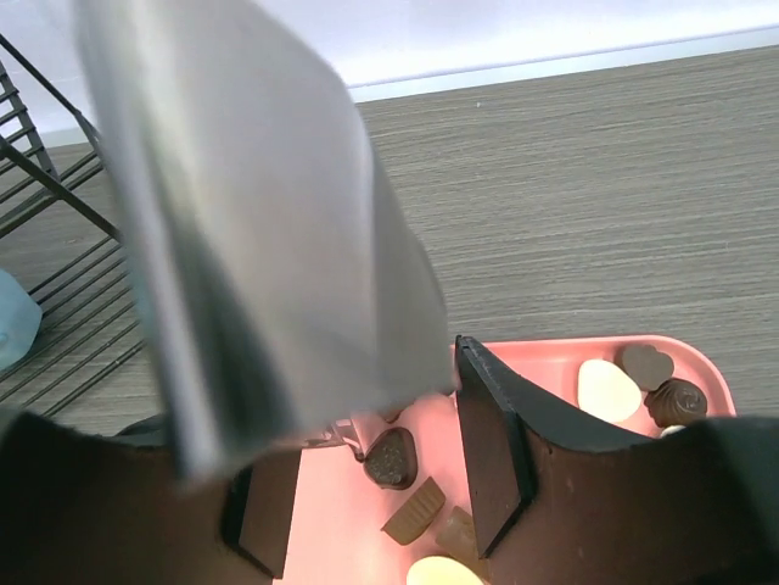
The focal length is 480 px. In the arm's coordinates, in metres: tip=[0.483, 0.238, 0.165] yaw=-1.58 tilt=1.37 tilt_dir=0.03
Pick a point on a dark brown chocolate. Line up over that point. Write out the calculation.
Dark brown chocolate: pixel (679, 402)
Going straight down, the gripper lands at: (432, 437)
Gap right in the picture ≈ 0.130 m
Gap up in the picture ≈ 0.011 m
Picture right, in the arm's axes = (cos(yaw), sin(yaw)) = (cos(-1.58), sin(-1.58)) = (-0.009, -1.000)
Picture up, in the arm's axes = (-sin(yaw), cos(yaw)) = (1.000, -0.009)
Move = gap right × picture right + gap up × picture up = 0.130 × (-0.009, -1.000) + 0.011 × (1.000, -0.009) = (0.010, -0.130) m
New position = tip + move = (0.483, 0.238) + (0.010, -0.130) = (0.493, 0.108) m
Distance to move = √(0.010² + (-0.130)²) = 0.130 m
Lined up before the move (within 0.02 m)? 0.130 ≥ 0.02, so no
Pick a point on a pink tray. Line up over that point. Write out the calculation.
Pink tray: pixel (338, 545)
Going straight down, the gripper lands at: (432, 437)
Gap right in the picture ≈ -0.053 m
Gap up in the picture ≈ -0.054 m
Picture right, in the arm's axes = (cos(yaw), sin(yaw)) = (cos(-1.58), sin(-1.58)) = (-0.009, -1.000)
Picture up, in the arm's axes = (-sin(yaw), cos(yaw)) = (1.000, -0.009)
Move = gap right × picture right + gap up × picture up = -0.053 × (-0.009, -1.000) + (-0.054) × (1.000, -0.009) = (-0.054, 0.053) m
New position = tip + move = (0.483, 0.238) + (-0.054, 0.053) = (0.429, 0.291) m
Distance to move = √((-0.054)² + 0.053²) = 0.076 m
Lined up before the move (within 0.02 m)? 0.076 ≥ 0.02, so no
